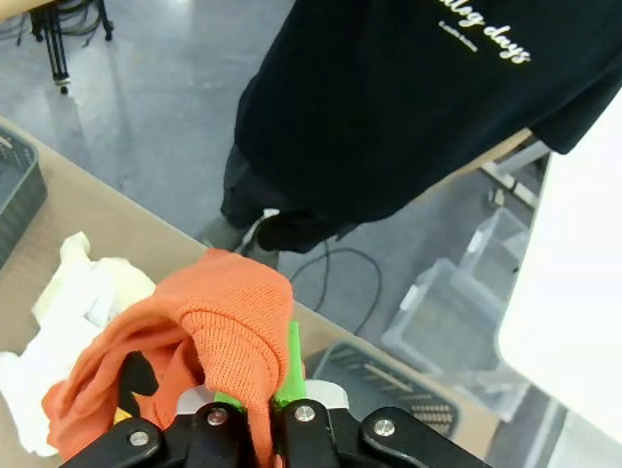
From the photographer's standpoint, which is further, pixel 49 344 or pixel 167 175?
pixel 167 175

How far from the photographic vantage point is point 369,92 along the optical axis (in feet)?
1.810

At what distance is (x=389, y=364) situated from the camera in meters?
0.617

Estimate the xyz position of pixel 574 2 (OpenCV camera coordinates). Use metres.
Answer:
(0.250, -0.215, 0.370)

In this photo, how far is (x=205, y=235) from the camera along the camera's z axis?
5.252 ft

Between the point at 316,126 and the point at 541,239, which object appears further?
the point at 541,239

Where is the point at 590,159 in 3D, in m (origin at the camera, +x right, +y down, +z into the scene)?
(0.701, -0.184, 1.064)

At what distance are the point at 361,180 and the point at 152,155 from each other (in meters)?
1.126

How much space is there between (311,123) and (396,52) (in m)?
0.200

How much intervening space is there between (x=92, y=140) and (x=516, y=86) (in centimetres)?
149.9

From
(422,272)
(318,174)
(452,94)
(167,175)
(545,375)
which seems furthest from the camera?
(422,272)

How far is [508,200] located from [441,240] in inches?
17.55

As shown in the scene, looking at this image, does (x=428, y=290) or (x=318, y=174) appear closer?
(x=318, y=174)

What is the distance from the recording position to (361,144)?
642 millimetres

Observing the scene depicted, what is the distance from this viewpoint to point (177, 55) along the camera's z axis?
1780 mm

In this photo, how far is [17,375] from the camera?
0.527 m

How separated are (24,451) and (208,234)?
1092 mm

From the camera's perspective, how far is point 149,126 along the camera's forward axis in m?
1.660

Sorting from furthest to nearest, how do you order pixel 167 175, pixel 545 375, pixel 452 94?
pixel 167 175
pixel 545 375
pixel 452 94

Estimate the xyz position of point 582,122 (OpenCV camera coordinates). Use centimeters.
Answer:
(33.2, -13.5, 51.5)

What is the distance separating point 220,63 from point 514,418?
1.864m

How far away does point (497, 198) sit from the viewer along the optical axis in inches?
80.46

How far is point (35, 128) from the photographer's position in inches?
59.89
